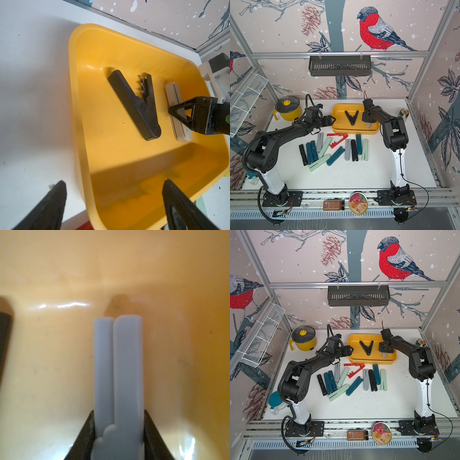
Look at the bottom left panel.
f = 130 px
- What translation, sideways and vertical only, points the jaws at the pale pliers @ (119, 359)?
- left by 0 mm, up by 49 mm
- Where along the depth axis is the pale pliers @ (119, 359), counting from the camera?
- 70 mm
